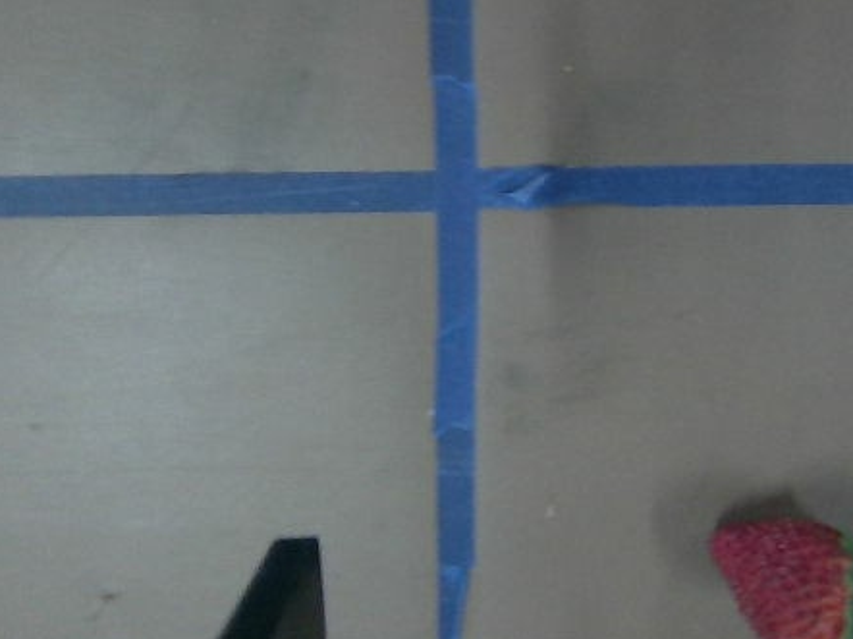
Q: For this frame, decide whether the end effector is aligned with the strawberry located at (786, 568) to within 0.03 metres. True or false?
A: false
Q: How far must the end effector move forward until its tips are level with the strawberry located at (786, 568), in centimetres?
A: about 5.1 centimetres
